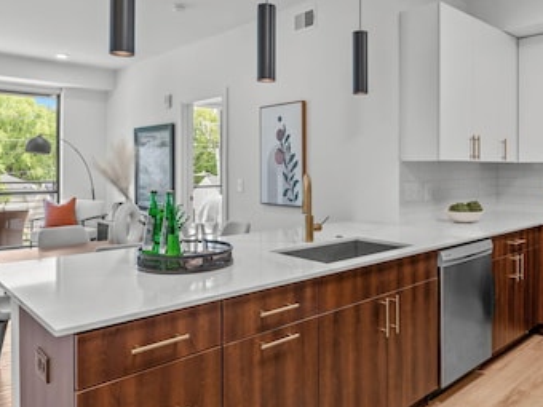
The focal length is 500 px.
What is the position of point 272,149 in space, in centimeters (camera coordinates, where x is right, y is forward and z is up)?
(2, 439, 48)

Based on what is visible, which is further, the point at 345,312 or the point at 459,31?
the point at 459,31

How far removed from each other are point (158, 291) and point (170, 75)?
4576mm

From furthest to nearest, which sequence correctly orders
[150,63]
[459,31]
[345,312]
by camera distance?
[150,63]
[459,31]
[345,312]

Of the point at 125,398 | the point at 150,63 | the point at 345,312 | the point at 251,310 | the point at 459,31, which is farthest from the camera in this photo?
the point at 150,63

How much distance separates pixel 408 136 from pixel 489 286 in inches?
43.5

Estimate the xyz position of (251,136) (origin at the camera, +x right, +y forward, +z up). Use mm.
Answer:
(-173, 4663, 633)

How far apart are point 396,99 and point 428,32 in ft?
1.62

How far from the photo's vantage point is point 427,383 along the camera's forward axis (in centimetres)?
263

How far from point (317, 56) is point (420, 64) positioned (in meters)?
0.97

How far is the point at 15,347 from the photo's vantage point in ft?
6.52

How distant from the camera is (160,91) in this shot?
6.11m

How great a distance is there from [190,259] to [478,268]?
1.77m

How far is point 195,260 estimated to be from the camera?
203 cm

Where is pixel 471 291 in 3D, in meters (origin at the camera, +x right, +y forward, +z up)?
(1.17, 2.85, -0.51)

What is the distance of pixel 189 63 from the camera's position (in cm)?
553

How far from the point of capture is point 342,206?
3.84 metres

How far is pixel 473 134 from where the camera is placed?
342 centimetres

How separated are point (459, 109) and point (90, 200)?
18.1ft

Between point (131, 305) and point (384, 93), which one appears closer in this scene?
point (131, 305)

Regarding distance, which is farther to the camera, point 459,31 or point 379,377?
point 459,31

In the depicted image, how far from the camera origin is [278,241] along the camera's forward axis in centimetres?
276

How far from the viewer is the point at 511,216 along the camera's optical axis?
4.00 m
